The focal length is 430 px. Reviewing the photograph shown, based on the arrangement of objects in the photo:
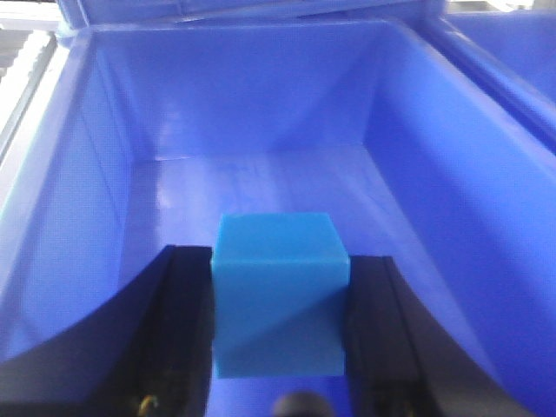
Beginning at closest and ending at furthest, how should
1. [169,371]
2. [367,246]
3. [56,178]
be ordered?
[169,371]
[56,178]
[367,246]

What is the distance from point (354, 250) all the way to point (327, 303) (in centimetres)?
35.6

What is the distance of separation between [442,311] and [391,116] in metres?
0.221

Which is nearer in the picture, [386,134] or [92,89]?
[92,89]

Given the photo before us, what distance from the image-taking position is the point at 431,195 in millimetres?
428

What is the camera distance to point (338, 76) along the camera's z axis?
513mm

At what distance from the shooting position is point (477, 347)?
0.362m

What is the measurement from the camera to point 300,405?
296 mm

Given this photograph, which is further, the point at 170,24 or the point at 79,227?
the point at 170,24

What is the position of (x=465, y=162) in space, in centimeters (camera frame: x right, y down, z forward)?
(16.8, -2.3, 36.8)

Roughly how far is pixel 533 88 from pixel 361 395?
38.4cm

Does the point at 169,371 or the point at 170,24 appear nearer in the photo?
the point at 169,371

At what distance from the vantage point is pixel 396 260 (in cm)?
42.7

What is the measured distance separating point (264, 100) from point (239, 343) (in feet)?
1.415

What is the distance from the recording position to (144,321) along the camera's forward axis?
0.255 ft

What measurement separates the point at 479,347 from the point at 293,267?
335 mm

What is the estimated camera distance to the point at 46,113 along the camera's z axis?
0.313 m

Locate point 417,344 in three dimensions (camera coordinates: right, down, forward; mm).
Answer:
(26, 27, 75)

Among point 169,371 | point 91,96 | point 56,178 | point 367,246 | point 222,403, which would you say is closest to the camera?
point 169,371

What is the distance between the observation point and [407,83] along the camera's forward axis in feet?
1.493

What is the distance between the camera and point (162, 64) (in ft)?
1.538

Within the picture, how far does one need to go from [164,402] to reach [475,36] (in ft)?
1.884

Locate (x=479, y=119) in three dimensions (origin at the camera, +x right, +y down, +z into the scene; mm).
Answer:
(169, -55, 344)
